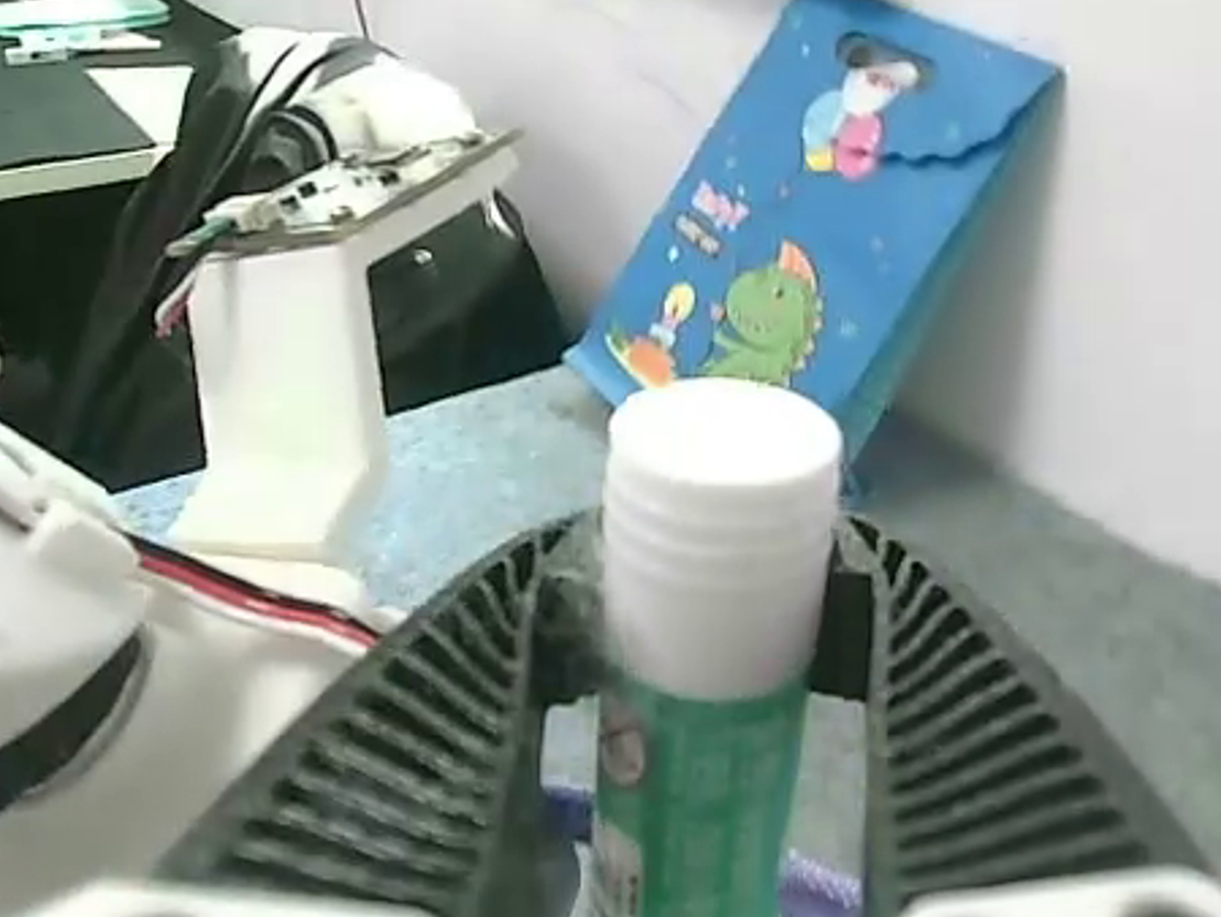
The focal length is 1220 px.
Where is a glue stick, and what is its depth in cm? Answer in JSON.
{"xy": [723, 470], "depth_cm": 10.8}
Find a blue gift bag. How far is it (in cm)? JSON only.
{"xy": [796, 261], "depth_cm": 62.7}
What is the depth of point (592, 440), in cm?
66.9
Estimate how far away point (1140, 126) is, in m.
0.548
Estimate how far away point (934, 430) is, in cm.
69.5
